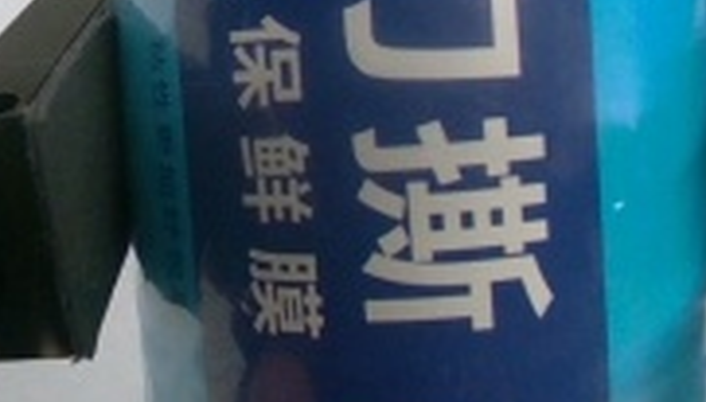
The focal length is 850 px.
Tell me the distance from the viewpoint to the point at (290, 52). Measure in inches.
Maybe 2.8in.

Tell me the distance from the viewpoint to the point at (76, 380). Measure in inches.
Maybe 7.9in.

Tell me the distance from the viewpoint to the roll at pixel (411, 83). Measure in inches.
Maybe 2.8in.

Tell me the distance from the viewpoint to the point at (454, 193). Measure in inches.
Maybe 2.9in.

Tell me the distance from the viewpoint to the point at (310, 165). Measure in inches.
Maybe 2.9in.

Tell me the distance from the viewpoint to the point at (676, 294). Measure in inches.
Maybe 3.2in.

